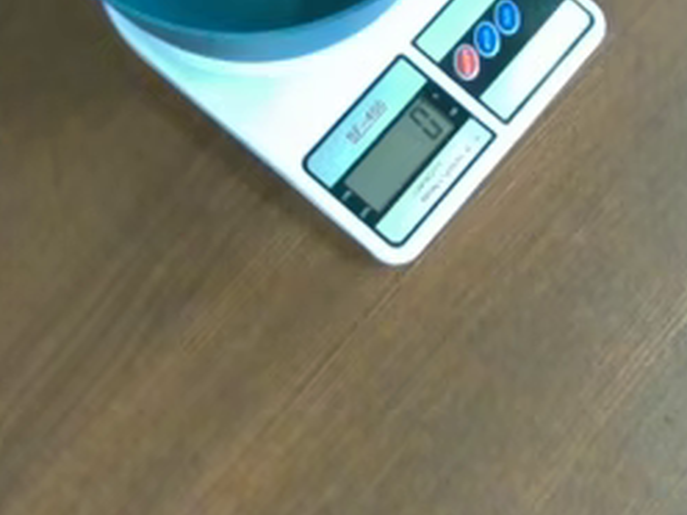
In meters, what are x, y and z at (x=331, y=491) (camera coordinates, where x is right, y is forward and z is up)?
(-0.005, 0.374, -0.095)

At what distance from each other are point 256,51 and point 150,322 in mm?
128

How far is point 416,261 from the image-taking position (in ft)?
1.29

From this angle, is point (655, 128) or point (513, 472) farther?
point (655, 128)

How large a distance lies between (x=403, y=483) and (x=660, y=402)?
0.372ft

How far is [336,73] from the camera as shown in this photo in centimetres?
38.7

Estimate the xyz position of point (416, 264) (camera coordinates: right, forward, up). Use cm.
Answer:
(3.2, 39.3, -0.3)

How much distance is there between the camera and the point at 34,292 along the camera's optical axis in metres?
0.39

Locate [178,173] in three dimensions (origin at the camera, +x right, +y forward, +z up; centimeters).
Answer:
(-7.4, 40.3, 3.8)

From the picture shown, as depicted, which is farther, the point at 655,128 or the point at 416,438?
the point at 655,128

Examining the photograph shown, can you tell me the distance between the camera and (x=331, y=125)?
0.38 m

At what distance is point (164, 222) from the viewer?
1.307 feet

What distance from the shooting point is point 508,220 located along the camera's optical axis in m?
0.40

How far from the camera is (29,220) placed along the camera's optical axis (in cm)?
40.0

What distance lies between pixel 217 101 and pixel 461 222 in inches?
4.67

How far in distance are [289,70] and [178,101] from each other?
0.06 metres

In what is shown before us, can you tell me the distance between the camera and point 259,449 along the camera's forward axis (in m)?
0.38

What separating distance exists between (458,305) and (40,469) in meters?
0.19

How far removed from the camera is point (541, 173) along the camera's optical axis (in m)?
0.40

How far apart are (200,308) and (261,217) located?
48 millimetres
